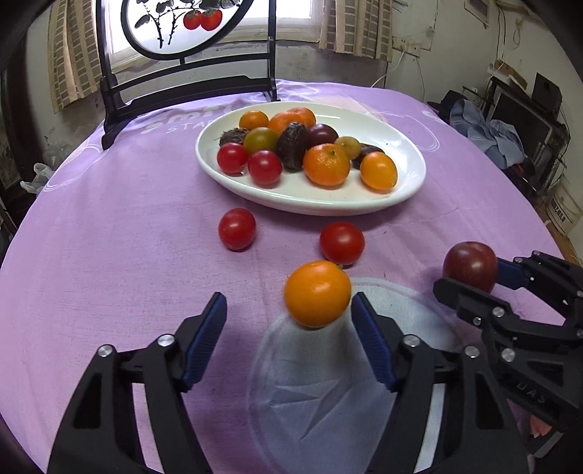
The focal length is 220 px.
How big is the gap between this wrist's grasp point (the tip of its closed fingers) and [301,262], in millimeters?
36

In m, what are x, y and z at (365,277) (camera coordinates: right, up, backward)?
(0.055, -0.027, -0.152)

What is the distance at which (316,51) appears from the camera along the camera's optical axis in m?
0.748

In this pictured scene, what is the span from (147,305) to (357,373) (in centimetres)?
14.5

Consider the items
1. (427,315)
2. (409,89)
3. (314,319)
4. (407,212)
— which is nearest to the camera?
(314,319)

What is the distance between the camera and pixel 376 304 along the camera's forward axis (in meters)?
0.139

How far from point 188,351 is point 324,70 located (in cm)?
116.0

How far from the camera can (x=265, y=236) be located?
0.173 meters

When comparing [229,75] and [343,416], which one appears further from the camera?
[229,75]

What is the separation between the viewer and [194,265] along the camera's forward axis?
15.4 centimetres

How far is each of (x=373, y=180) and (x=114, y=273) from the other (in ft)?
0.792

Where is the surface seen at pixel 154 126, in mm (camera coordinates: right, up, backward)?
(-244, 208, -318)

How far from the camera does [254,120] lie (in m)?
0.241

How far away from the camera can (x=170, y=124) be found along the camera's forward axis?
0.312 m

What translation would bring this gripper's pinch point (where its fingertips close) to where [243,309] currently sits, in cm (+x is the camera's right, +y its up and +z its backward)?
(-2.8, -0.9, -0.6)

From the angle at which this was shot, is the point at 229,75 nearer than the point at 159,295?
No

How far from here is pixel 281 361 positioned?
11.6 centimetres

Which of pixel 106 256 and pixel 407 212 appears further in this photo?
pixel 407 212

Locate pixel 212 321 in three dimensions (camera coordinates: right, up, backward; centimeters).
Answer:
(-3.3, -3.5, -8.9)

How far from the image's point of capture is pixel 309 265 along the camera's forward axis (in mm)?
121

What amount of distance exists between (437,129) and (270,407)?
51.3 centimetres

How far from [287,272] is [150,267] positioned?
0.106 meters

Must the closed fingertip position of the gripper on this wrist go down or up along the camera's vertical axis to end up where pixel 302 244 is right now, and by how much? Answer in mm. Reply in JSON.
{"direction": "up", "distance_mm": 31}

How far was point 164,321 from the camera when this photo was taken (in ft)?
0.413

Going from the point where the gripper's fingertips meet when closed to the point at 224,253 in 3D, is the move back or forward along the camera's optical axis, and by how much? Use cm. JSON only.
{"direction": "forward", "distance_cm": 3.2}

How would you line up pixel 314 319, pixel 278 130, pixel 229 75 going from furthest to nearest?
pixel 229 75 → pixel 278 130 → pixel 314 319

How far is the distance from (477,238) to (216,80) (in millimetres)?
489
